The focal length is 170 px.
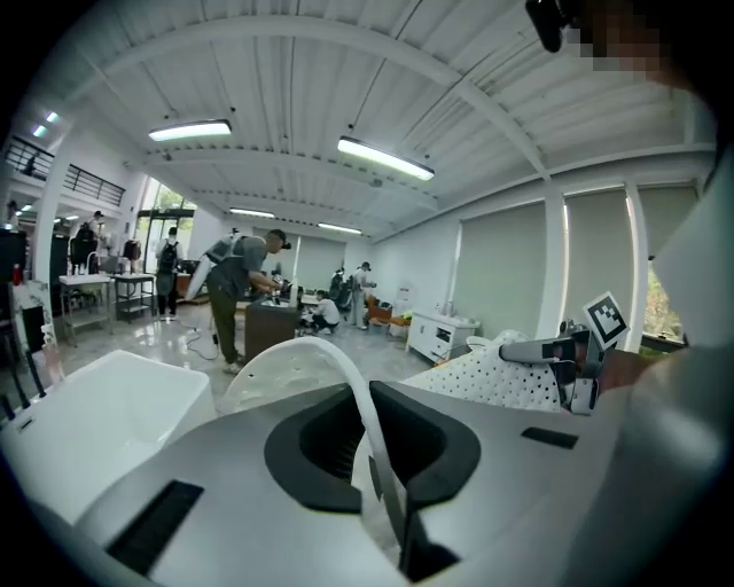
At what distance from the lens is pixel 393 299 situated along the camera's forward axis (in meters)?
4.66

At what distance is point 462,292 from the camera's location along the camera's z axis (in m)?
2.71

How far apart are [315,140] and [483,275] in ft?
10.21

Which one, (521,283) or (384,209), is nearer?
(521,283)

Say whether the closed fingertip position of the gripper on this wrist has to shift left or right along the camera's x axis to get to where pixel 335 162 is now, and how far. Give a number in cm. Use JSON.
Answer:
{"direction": "left", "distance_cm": 48.2}

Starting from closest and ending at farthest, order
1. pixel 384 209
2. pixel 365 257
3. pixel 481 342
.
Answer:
pixel 481 342 < pixel 384 209 < pixel 365 257

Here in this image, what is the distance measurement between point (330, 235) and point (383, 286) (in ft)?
7.24

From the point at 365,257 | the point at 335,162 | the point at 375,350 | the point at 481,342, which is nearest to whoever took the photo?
the point at 481,342

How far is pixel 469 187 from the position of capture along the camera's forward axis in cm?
228.4

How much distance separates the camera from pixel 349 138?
1466 millimetres

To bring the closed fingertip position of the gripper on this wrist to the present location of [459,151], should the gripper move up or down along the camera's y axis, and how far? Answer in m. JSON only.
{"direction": "up", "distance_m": 1.867}

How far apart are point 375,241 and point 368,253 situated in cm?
50.3

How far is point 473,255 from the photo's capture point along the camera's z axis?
258.1 centimetres

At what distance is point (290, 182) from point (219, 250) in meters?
2.54

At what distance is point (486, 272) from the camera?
233.2 cm

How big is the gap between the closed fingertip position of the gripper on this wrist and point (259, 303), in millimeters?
1973

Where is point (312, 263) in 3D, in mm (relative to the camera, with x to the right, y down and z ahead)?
(-1587, -984, 4993)

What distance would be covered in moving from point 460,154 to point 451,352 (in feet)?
8.65

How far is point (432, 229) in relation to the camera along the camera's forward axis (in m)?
3.47

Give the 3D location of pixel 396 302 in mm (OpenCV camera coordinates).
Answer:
(742, 149, 4183)

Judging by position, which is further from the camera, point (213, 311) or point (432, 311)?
point (432, 311)

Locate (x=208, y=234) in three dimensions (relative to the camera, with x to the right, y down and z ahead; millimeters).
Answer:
(-4928, -1933, 4147)

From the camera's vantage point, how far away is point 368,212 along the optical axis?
4.19m

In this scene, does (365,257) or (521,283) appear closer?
(521,283)

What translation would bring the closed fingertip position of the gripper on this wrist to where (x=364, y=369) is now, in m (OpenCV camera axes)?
(-0.031, 0.974, 2.192)

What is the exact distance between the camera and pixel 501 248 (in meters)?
2.11

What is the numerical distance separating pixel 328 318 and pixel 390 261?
8.622ft
